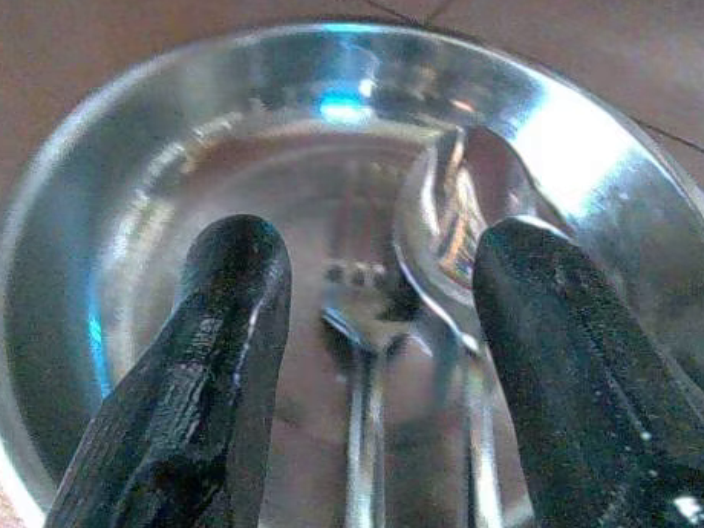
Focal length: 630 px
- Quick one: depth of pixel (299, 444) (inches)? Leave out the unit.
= 5.4
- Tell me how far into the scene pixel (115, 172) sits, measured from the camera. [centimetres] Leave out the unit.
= 16.9
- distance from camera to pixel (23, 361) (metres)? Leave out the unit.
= 0.134
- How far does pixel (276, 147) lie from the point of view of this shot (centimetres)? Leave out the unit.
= 19.8
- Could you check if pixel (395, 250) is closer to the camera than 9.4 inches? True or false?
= true
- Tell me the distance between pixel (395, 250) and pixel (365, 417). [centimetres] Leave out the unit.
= 4.9
